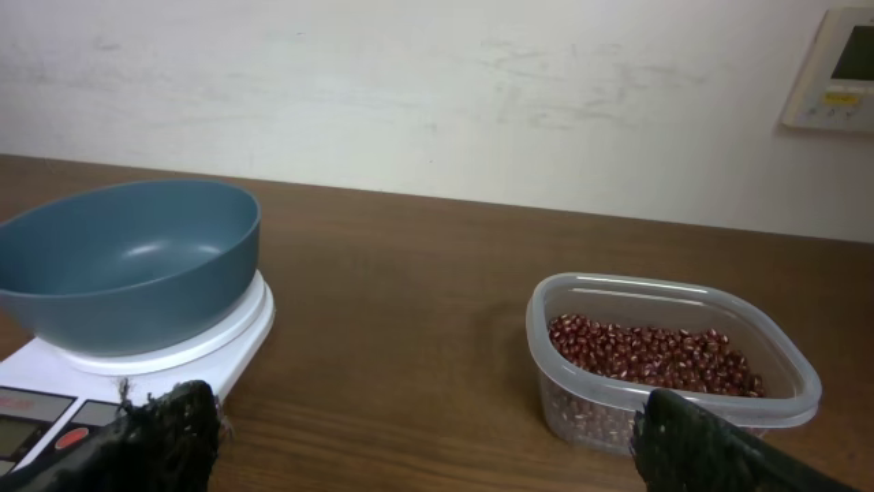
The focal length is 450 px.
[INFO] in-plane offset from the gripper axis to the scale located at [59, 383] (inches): 9 to the left and 5 down
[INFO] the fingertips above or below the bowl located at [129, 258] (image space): below
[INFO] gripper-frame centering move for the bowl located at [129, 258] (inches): 10 to the left and 4 down
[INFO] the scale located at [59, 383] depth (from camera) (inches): 11
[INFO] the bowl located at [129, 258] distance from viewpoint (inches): 14
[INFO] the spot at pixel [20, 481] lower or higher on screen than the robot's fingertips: lower
